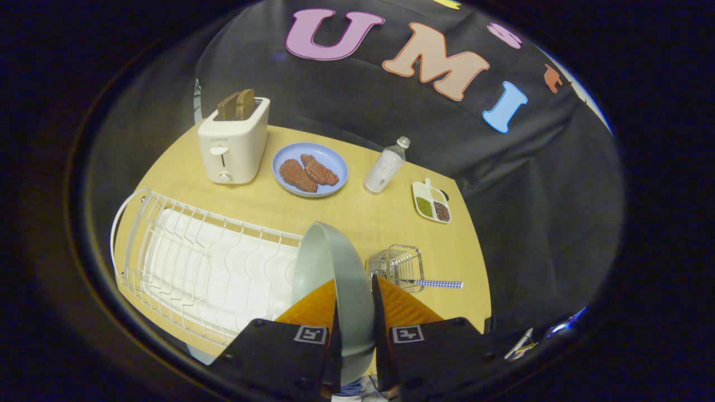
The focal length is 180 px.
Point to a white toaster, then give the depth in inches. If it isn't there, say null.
[233, 142], 10.6 inches

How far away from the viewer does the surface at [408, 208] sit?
21.2 inches

